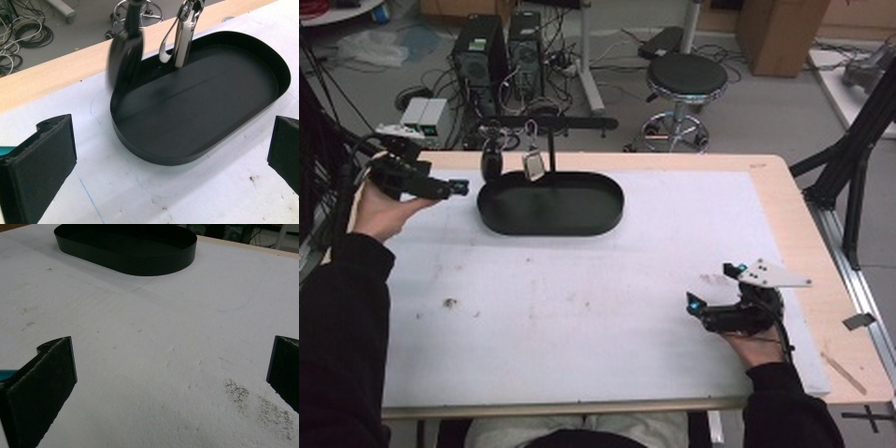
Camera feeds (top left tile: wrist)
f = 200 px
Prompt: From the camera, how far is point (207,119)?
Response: Maybe 28.5 centimeters.

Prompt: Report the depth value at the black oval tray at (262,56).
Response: The depth is 35.5 centimeters.

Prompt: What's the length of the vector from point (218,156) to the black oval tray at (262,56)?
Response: approx 21.5 centimeters

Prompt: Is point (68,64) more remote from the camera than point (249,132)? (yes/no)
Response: Yes.

